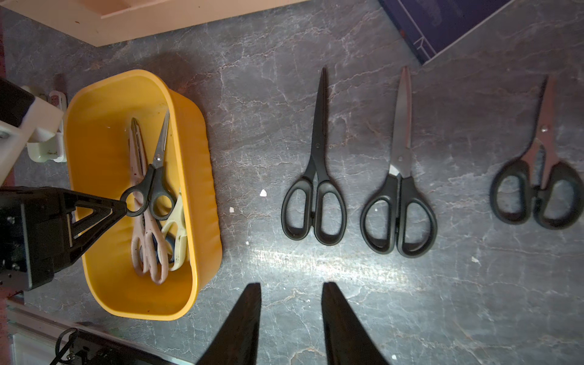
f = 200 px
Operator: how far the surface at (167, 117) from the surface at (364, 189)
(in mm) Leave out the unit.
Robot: 262
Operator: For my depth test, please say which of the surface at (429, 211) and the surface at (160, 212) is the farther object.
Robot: surface at (160, 212)
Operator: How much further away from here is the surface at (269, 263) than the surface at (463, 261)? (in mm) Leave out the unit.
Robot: 56
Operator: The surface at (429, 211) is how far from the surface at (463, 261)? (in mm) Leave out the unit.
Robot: 58
